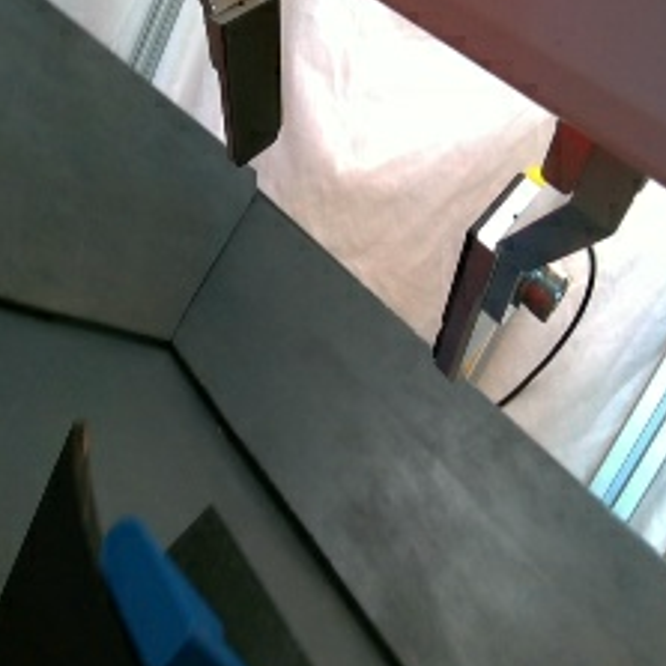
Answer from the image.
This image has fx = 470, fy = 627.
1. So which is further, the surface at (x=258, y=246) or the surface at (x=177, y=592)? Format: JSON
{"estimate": "surface at (x=258, y=246)"}
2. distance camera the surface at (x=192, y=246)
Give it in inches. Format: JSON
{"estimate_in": 20.0}
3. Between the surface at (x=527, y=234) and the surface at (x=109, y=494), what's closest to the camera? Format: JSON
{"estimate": "surface at (x=527, y=234)"}
